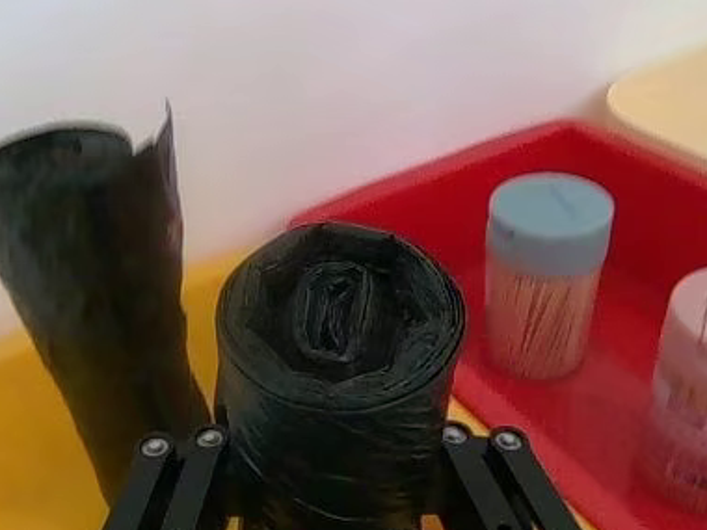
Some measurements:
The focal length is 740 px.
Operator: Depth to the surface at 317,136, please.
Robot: 34.6 cm
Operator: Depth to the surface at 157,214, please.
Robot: 20.4 cm
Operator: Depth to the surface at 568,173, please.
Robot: 40.6 cm
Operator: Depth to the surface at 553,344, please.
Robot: 32.8 cm
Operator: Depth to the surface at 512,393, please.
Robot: 33.7 cm
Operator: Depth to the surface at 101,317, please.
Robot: 20.1 cm
